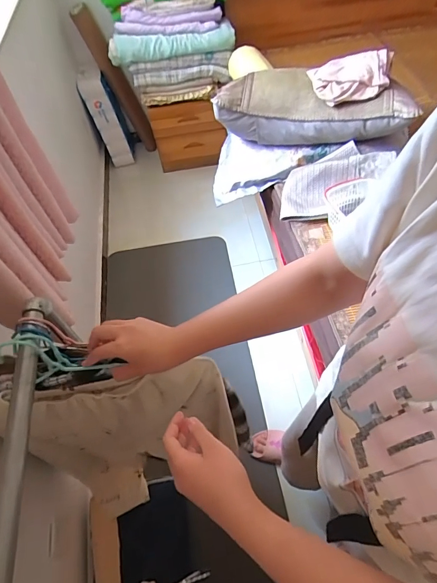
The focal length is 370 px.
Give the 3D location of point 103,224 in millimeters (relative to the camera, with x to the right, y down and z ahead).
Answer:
(-603, -352, 1920)

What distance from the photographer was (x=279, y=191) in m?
1.306

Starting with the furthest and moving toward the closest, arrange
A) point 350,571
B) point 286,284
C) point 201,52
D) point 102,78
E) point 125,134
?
point 125,134 > point 102,78 > point 201,52 > point 286,284 > point 350,571

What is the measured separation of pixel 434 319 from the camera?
0.254m

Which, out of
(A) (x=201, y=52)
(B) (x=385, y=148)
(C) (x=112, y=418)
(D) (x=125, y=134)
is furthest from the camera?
(D) (x=125, y=134)

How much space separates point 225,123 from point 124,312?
0.939 meters

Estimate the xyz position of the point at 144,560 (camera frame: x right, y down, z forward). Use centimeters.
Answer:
(-20.6, 74.4, 101.7)

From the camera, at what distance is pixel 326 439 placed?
52.4 cm

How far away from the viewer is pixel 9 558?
14.07 inches

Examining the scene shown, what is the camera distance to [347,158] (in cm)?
119.3

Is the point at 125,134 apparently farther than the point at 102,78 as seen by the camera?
Yes

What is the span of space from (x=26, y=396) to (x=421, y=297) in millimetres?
432

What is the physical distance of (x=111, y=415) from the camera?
66.4cm

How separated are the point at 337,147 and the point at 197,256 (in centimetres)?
80.7

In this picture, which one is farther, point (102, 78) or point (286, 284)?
point (102, 78)

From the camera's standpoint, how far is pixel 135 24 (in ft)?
5.288

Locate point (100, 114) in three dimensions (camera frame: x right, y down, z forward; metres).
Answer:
(-0.618, -0.928, 1.923)

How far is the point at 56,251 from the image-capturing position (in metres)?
0.771

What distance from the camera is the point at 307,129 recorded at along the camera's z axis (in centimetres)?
120.1

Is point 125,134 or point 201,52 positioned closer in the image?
point 201,52

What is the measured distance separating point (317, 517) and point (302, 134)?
130.5cm

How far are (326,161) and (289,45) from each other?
0.928 meters

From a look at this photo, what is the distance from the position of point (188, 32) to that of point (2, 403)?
5.546ft
